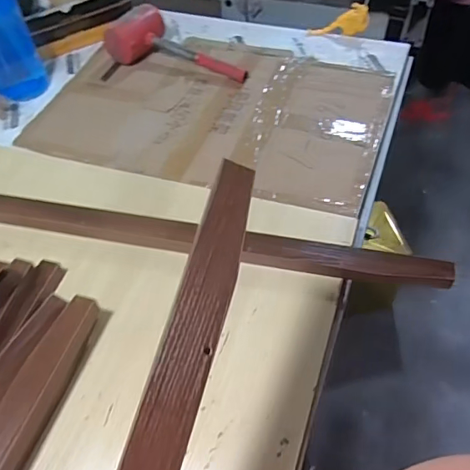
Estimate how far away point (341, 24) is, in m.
0.99
